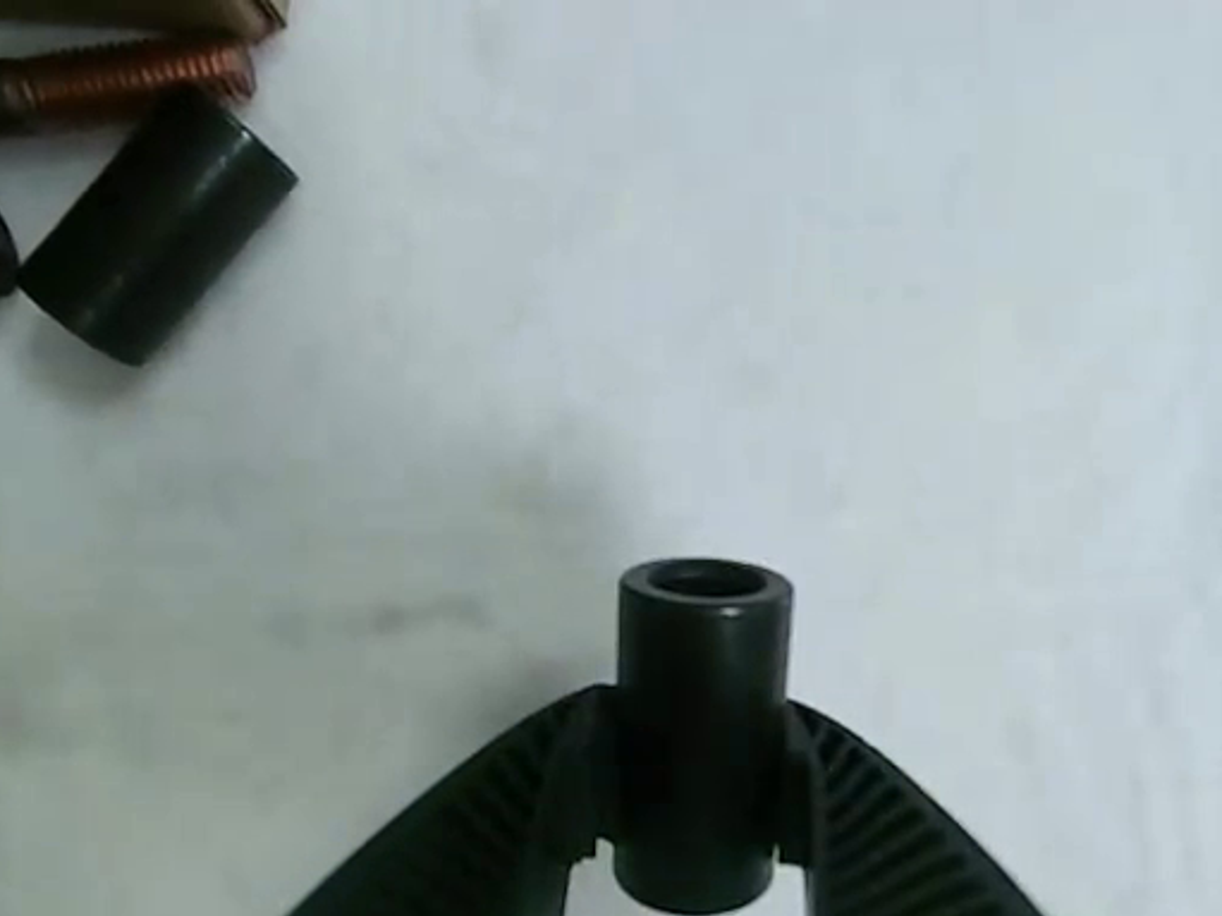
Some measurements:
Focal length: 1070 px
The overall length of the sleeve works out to 43 millimeters.
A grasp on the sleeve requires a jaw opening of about 21 millimeters.
